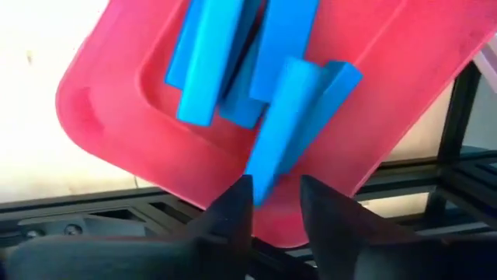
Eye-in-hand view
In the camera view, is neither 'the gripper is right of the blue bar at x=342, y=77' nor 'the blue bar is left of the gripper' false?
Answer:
no
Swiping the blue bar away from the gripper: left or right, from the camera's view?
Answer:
right
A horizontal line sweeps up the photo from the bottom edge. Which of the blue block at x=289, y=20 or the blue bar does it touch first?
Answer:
the blue bar
